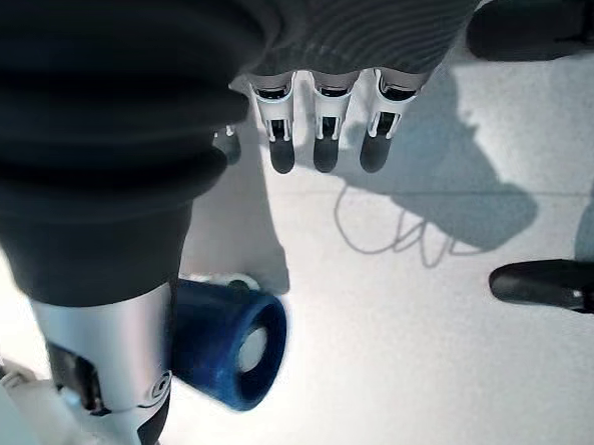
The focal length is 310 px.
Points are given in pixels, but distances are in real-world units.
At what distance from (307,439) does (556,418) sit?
0.54 metres

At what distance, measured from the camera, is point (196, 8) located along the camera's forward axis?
52 mm

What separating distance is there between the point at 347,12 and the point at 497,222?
1.597ft

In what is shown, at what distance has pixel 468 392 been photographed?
569mm

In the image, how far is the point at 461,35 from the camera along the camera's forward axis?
424 mm

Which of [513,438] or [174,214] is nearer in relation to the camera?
[174,214]

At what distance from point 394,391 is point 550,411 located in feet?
0.83

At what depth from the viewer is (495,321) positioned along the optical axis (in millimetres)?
515

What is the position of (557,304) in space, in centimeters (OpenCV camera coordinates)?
(35.5, 11.3, 43.8)

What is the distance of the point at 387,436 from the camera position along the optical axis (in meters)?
0.68

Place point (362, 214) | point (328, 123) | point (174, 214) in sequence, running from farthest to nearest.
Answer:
point (362, 214) > point (328, 123) > point (174, 214)

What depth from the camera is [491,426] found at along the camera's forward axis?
57.5cm

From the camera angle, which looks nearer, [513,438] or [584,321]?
[584,321]

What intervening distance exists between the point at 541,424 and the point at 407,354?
0.800ft

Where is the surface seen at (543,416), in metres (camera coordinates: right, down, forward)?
(0.419, 0.331, 0.533)

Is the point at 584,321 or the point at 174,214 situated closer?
the point at 174,214

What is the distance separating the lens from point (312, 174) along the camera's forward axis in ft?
1.78

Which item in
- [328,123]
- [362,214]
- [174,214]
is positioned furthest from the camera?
[362,214]

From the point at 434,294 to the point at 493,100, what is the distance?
300mm

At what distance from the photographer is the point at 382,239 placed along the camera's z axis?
537mm

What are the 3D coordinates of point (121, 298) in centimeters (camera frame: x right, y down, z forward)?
(-4.5, 2.0, 8.0)

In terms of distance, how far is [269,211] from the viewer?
1.938ft

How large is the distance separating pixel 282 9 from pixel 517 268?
0.54 m
